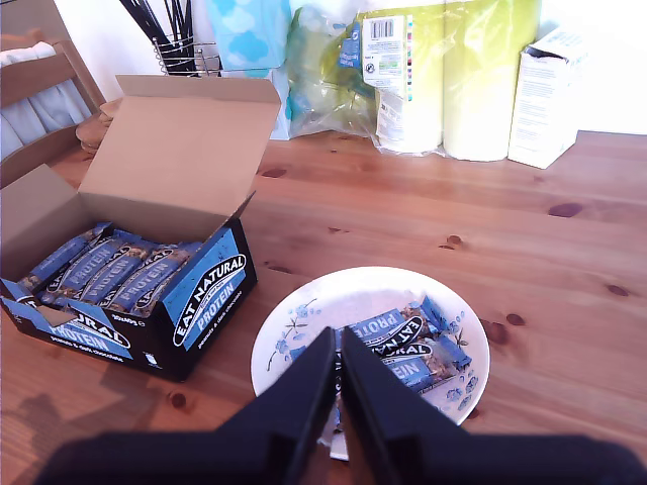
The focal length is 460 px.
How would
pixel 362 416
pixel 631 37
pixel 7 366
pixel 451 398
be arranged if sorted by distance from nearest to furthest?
pixel 362 416, pixel 451 398, pixel 7 366, pixel 631 37

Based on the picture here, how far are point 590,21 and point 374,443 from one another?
716 mm

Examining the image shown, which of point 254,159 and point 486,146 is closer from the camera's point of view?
point 254,159

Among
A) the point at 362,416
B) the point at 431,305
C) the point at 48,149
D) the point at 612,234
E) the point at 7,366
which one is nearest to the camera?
the point at 362,416

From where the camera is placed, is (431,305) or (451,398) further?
(431,305)

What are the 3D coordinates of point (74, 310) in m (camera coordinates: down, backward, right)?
(0.057, -0.400, -0.223)

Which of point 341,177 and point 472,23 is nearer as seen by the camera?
point 472,23

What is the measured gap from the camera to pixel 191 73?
0.875 meters

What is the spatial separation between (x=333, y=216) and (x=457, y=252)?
0.171 m

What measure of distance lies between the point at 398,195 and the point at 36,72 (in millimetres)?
732

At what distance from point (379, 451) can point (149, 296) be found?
381 millimetres

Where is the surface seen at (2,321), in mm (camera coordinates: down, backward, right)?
(87, -518, -370)

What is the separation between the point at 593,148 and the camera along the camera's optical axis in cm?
65.1

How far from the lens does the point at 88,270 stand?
0.493 m

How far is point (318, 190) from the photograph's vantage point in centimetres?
65.7

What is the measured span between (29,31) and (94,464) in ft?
3.806

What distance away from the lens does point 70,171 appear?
2.694 ft

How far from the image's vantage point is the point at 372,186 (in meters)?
0.646

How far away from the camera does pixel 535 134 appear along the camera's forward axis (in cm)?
61.0

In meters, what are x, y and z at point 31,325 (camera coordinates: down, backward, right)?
(0.083, -0.472, -0.307)

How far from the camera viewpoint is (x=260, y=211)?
632 millimetres

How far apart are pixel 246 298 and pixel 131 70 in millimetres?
769

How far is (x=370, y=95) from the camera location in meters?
0.711
